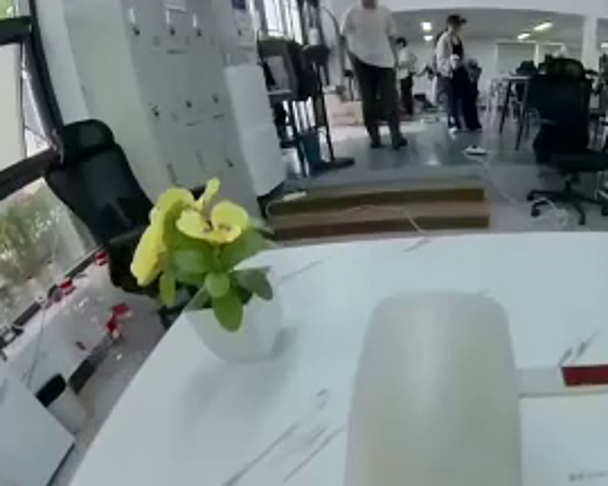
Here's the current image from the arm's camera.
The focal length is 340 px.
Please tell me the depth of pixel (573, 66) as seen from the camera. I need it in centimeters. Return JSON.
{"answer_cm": 196.0}

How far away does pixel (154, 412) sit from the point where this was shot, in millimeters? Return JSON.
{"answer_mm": 301}

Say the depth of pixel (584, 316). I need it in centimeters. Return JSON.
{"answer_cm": 24.1}

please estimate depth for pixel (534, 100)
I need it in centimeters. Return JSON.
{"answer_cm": 209.7}

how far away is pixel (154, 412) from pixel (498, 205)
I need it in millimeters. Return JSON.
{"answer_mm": 2730}

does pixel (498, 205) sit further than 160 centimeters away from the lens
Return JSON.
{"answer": true}

